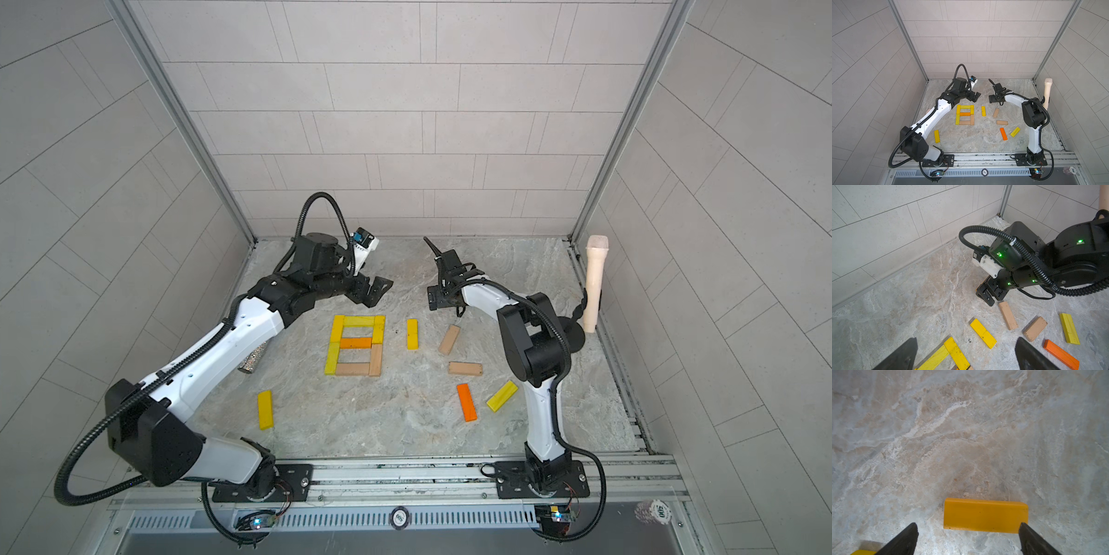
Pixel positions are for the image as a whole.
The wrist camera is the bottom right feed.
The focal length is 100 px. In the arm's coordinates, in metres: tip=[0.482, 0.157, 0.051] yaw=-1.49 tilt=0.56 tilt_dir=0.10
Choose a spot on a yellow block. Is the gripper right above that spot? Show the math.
Yellow block: at (985, 515)
Going straight down, the gripper lands at: (967, 519)
Gap right in the image ≈ 0.019 m
Gap up in the image ≈ 0.004 m
Image right, in the arm's axes = (cos(yaw), sin(yaw)) = (cos(-1.49), sin(-1.49)) = (0.081, -0.997)
Image up, in the arm's axes = (-sin(yaw), cos(yaw)) = (0.997, 0.081)
Move = gap right × image right + gap up × image up = 0.019 × (0.081, -0.997) + 0.004 × (0.997, 0.081) = (0.006, -0.019) m
New position = tip + move = (0.482, 0.157) + (0.006, -0.019) = (0.488, 0.138) m
Distance to move = √(0.006² + (-0.019)²) = 0.01992 m
Lined up (within 0.02 m)? 0.01992 < 0.02, so yes
